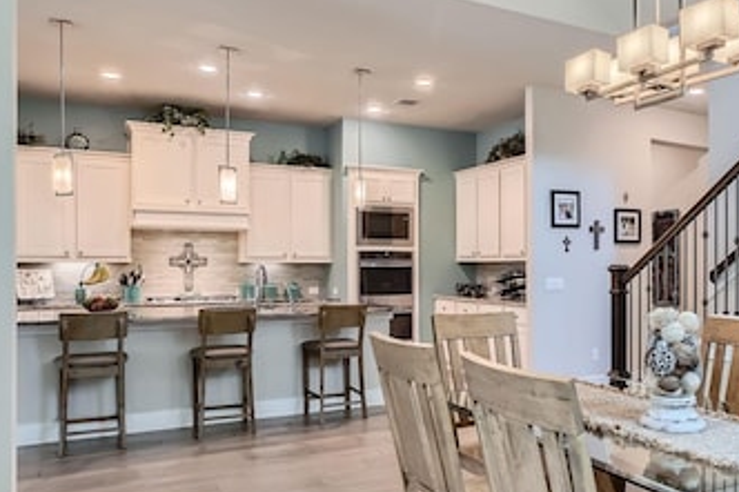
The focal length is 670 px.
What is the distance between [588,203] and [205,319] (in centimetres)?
344

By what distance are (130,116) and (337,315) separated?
3599 mm

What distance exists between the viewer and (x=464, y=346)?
9.82 ft

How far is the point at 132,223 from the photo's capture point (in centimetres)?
694

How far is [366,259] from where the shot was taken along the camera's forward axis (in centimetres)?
730

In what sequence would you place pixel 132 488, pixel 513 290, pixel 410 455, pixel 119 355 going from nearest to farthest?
1. pixel 410 455
2. pixel 132 488
3. pixel 119 355
4. pixel 513 290

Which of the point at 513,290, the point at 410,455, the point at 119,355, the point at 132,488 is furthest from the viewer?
the point at 513,290

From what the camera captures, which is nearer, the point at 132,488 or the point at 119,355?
the point at 132,488

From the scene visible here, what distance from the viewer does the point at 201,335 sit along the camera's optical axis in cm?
496

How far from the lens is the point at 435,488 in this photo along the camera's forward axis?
2112 millimetres

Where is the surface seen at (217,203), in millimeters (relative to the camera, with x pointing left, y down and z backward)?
(1460, -422, -7022)

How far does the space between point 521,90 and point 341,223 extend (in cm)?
250

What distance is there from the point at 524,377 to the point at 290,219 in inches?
244

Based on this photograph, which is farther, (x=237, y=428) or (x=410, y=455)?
(x=237, y=428)

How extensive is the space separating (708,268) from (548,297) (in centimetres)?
139

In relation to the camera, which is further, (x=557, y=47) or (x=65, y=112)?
(x=65, y=112)

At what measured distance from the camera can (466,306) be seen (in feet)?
22.4

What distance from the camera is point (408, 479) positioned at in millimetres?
2348

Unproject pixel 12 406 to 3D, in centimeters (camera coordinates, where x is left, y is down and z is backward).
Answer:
(151, 70, -319)

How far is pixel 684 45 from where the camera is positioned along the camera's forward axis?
2.28 m

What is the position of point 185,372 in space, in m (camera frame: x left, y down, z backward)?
(1.31, 0.94, -5.22)

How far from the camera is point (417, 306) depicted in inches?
297

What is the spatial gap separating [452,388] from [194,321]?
281cm
